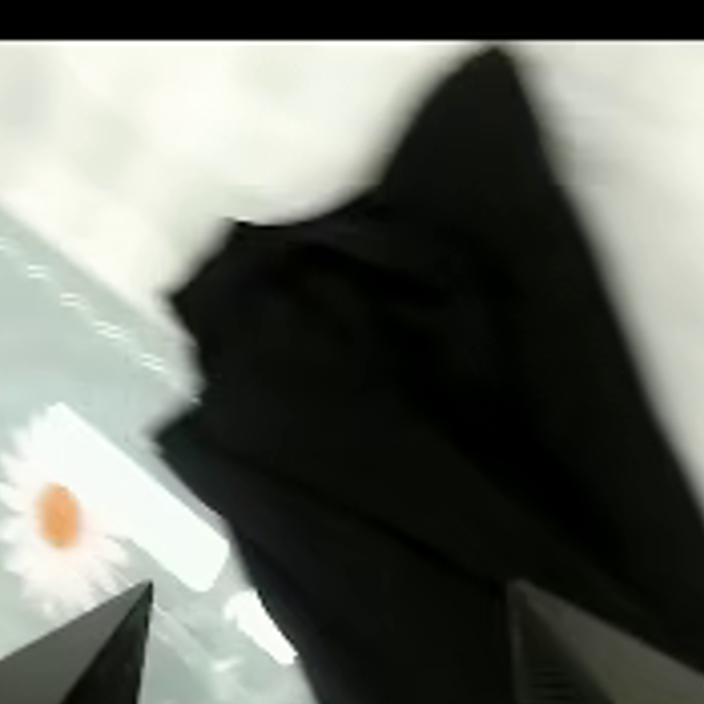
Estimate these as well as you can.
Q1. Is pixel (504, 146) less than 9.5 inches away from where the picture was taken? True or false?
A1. False.

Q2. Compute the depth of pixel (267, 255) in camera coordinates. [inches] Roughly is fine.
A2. Maybe 17 inches.

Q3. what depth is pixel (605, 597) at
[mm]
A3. The depth is 346 millimetres.

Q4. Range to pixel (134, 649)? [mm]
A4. I'd estimate 174 millimetres.

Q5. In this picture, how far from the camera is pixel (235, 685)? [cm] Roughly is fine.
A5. It's roughly 47 centimetres from the lens.

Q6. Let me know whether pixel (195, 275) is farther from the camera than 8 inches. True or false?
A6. True.

